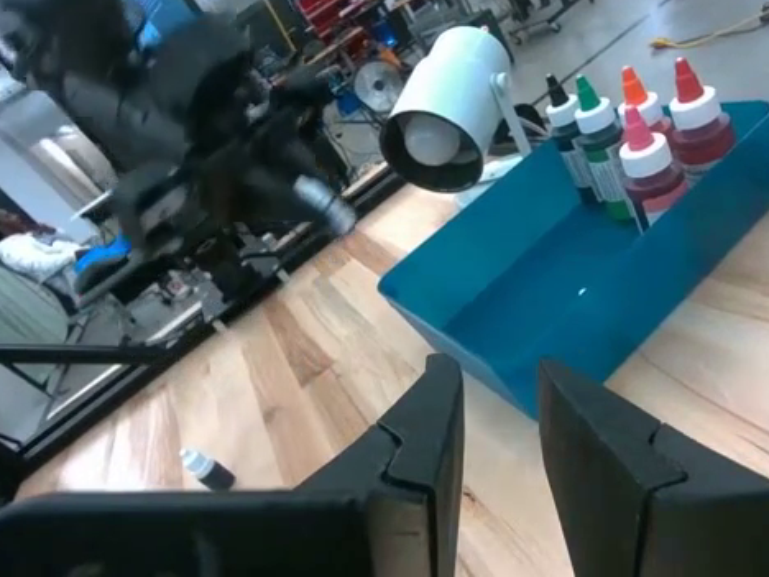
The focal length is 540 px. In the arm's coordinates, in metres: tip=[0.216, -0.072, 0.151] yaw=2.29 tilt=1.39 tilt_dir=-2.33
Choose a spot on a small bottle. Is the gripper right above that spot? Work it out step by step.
Small bottle: at (704, 133)
Spot straight below the gripper: below the image
Offset right in the image ≈ 0.121 m
Offset up in the image ≈ 0.243 m
Image right, in the arm's axes = (cos(yaw), sin(yaw)) = (cos(2.29), sin(2.29)) = (-0.659, 0.752)
Image up, in the arm's axes = (-sin(yaw), cos(yaw)) = (-0.752, -0.659)
Move = offset right × image right + offset up × image up = 0.121 × (-0.659, 0.752) + 0.243 × (-0.752, -0.659) = (-0.262, -0.069) m
Goal = tip + move = (0.216, -0.072) + (-0.262, -0.069) = (-0.046, -0.141) m
Distance to move = √((-0.262)² + (-0.069)²) = 0.271 m
Lined up (within 0.02 m)? 0.271 ≥ 0.02, so no
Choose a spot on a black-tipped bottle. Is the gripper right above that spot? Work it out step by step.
Black-tipped bottle: at (562, 107)
Spot straight below the gripper: below the image
Offset right in the image ≈ 0.057 m
Offset up in the image ≈ 0.360 m
Image right, in the arm's axes = (cos(yaw), sin(yaw)) = (cos(2.29), sin(2.29)) = (-0.659, 0.752)
Image up, in the arm's axes = (-sin(yaw), cos(yaw)) = (-0.752, -0.659)
Move = offset right × image right + offset up × image up = 0.057 × (-0.659, 0.752) + 0.360 × (-0.752, -0.659) = (-0.308, -0.194) m
Goal = tip + move = (0.216, -0.072) + (-0.308, -0.194) = (-0.092, -0.266) m
Distance to move = √((-0.308)² + (-0.194)²) = 0.364 m
Lined up (within 0.02 m)? 0.364 ≥ 0.02, so no
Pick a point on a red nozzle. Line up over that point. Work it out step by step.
Red nozzle: at (638, 133)
Spot straight below the gripper: below the image
Offset right in the image ≈ 0.081 m
Offset up in the image ≈ 0.226 m
Image right, in the arm's axes = (cos(yaw), sin(yaw)) = (cos(2.29), sin(2.29)) = (-0.659, 0.752)
Image up, in the arm's axes = (-sin(yaw), cos(yaw)) = (-0.752, -0.659)
Move = offset right × image right + offset up × image up = 0.081 × (-0.659, 0.752) + 0.226 × (-0.752, -0.659) = (-0.223, -0.088) m
Goal = tip + move = (0.216, -0.072) + (-0.223, -0.088) = (-0.007, -0.160) m
Distance to move = √((-0.223)² + (-0.088)²) = 0.240 m
Lined up before moving (within 0.02 m)? 0.240 ≥ 0.02, so no
